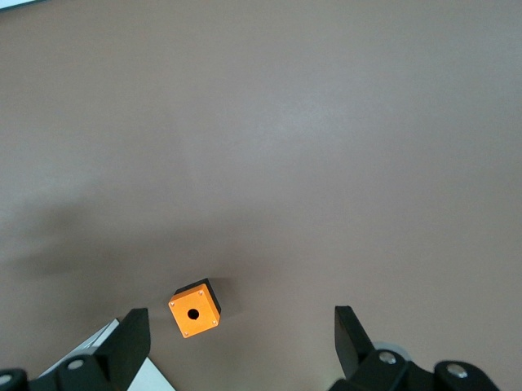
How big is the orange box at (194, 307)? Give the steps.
Real span ≈ 8.9 cm
Edge pixels: (186, 287), (204, 330)
Span in the image = √((204 - 186)² + (330 - 287)²) = 47 px
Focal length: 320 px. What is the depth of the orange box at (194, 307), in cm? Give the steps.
Depth = focal length × real span / span in the image = 320 × 8.9 / 47 = 60.6 cm
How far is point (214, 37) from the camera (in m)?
0.60
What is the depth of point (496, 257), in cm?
65.6
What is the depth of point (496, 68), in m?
0.61
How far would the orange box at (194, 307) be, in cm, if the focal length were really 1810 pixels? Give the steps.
Depth = focal length × real span / span in the image = 1810 × 8.9 / 47 = 342.7 cm
